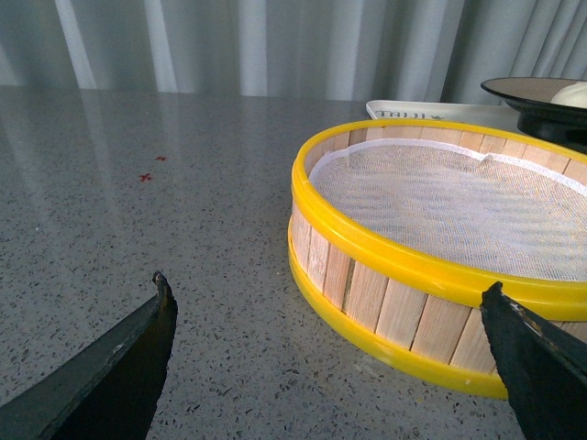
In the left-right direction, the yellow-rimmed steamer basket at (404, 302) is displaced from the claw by 4.1 cm right.
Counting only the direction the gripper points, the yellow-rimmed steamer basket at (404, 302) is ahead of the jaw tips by 4.7 cm.
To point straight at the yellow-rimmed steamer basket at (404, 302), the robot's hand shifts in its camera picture down.
